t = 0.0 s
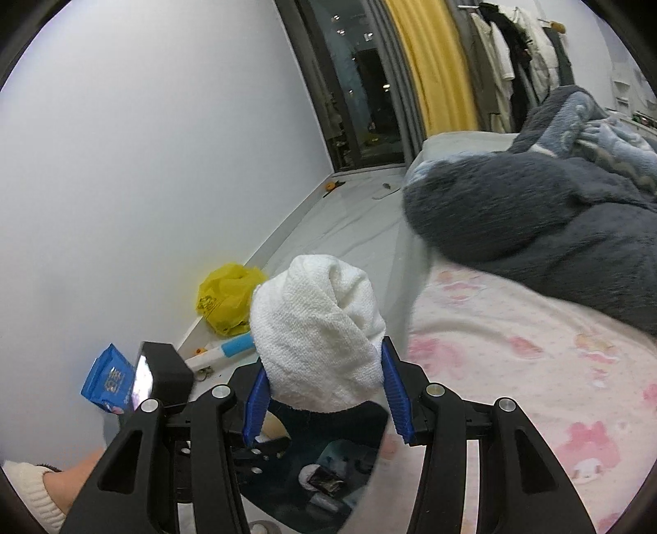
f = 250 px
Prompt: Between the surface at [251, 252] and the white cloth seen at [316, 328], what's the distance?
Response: 125 centimeters

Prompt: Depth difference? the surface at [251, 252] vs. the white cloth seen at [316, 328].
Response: 118 centimeters

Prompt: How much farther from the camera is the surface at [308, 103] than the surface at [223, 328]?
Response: 90 centimeters

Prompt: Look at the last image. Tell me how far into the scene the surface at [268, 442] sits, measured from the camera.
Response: 20 centimeters

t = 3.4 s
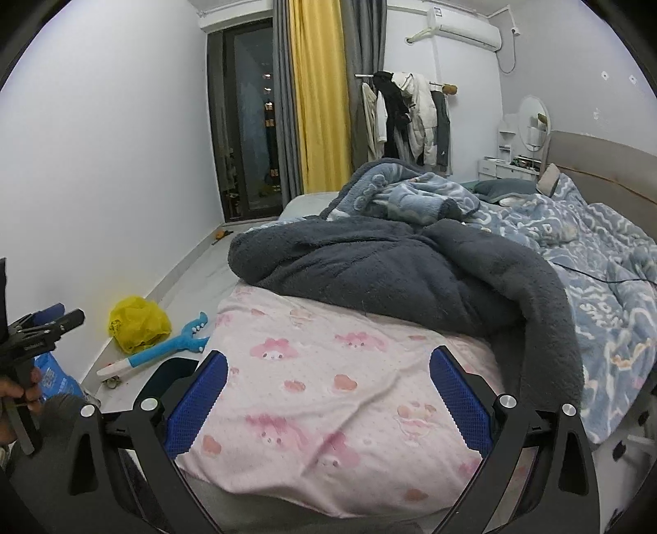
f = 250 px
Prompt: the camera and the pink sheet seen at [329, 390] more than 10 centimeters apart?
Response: yes

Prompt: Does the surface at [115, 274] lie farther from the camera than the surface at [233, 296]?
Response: yes

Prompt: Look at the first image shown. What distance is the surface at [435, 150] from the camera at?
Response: 73 centimeters

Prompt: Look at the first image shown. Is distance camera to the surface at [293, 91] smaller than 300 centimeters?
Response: yes

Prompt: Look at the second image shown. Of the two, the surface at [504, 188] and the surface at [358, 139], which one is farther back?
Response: the surface at [358, 139]

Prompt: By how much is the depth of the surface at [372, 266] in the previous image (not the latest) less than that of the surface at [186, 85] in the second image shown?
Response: 37 centimeters

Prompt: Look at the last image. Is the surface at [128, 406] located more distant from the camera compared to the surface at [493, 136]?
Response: no

